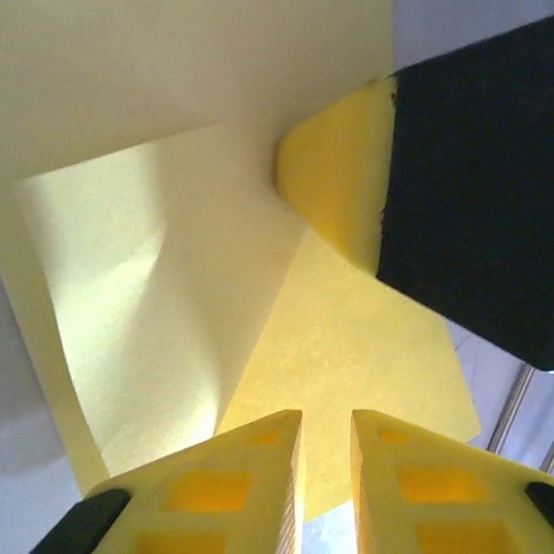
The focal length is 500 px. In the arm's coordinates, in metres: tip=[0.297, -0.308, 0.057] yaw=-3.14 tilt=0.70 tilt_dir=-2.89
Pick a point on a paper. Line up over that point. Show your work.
Paper: at (168, 75)
Spot straight below the gripper: (229, 359)
Gap right in the picture ≈ -0.009 m
Gap up in the picture ≈ 0.066 m
Picture right, in the arm's axes = (cos(yaw), sin(yaw)) = (cos(-3.14), sin(-3.14)) = (-1.000, -0.002)
Picture up, in the arm's axes = (-sin(yaw), cos(yaw)) = (0.002, -1.000)
Move = gap right · picture right + gap up · picture up = -0.009 · (-1.000, -0.002) + 0.066 · (0.002, -1.000) = (0.009, -0.066) m
Target = tip + move = (0.297, -0.308) + (0.009, -0.066) = (0.306, -0.374) m
Distance to move = √(0.009² + (-0.066)²) = 0.067 m
Lined up to begin with (within 0.02 m)? 0.067 ≥ 0.02, so no
